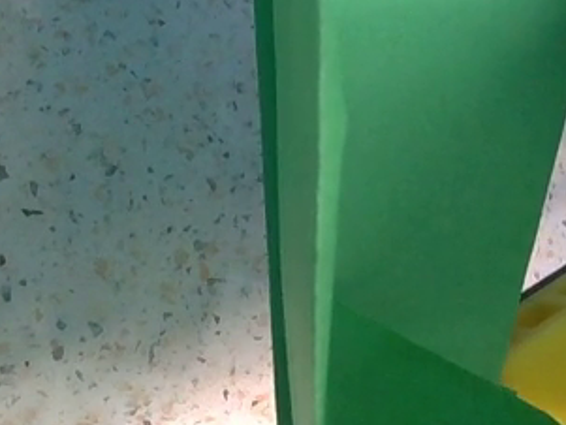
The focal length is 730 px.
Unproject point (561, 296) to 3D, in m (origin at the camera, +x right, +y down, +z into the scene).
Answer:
(0.050, 0.015, 0.130)

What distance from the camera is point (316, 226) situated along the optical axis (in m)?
0.093

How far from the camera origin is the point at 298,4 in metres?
0.096

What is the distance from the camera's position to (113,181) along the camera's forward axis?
169 mm

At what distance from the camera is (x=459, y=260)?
4.12 inches

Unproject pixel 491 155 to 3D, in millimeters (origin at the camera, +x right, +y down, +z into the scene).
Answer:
(30, -8, 104)

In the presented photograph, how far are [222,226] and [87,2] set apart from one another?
0.060 metres

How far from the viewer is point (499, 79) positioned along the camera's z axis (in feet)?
0.340

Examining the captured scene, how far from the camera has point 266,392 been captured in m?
0.187

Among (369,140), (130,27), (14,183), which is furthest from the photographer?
(130,27)

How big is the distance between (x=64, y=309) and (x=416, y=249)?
8.9 centimetres

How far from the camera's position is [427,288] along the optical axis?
0.104 m

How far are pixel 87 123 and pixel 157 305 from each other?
4.4 cm

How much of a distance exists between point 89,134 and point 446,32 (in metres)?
0.093

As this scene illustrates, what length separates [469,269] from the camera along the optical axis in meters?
0.105

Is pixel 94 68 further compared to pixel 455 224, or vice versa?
pixel 94 68

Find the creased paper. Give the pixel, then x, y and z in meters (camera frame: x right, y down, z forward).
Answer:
(431,121), at (0.020, -0.012, 0.101)

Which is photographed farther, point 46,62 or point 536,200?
point 46,62
